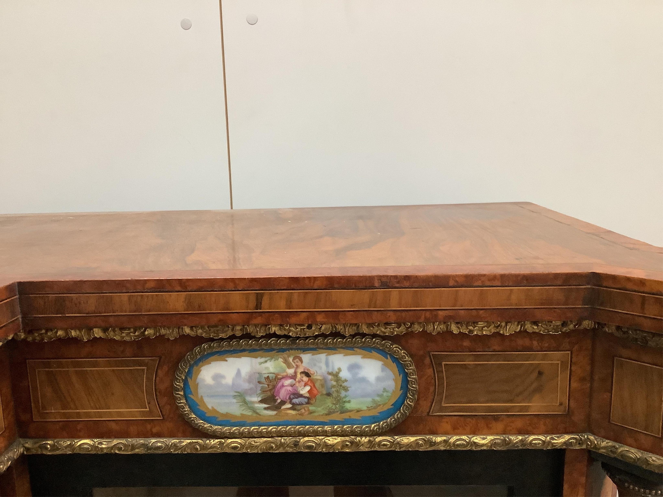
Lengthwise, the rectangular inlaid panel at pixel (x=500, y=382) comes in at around 125 millimetres.
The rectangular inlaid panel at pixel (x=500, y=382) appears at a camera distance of 656 millimetres.
